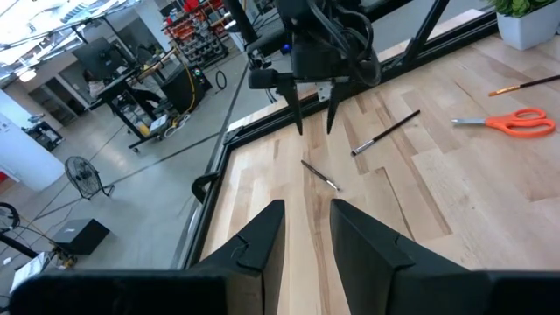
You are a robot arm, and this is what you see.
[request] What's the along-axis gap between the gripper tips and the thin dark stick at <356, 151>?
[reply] That'd be 40.9 cm.
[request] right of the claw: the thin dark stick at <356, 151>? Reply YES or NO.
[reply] YES
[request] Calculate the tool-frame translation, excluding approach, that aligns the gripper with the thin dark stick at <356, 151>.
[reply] You'd move 12.7 cm to the right and 11.2 cm down.
